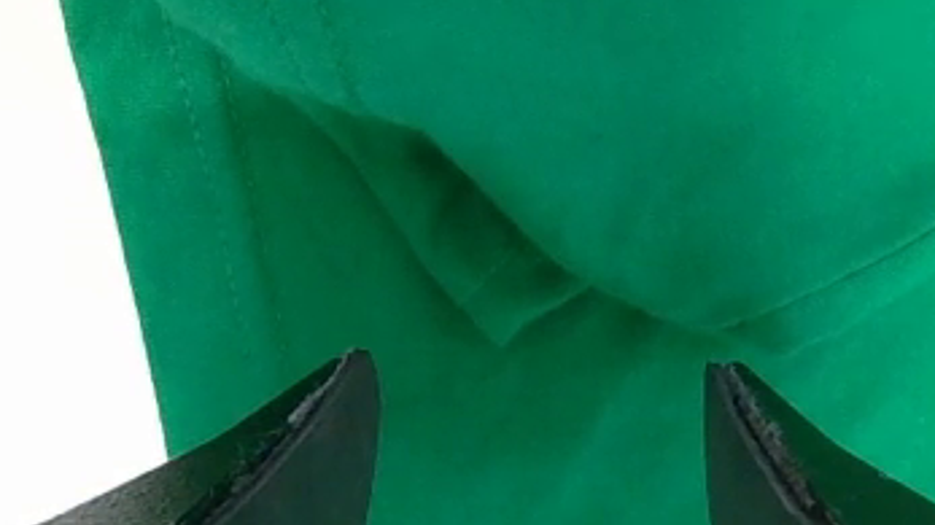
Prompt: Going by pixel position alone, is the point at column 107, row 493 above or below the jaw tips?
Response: Below.

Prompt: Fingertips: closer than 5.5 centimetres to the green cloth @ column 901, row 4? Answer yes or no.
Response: No.

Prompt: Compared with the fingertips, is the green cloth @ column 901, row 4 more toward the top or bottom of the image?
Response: Top.

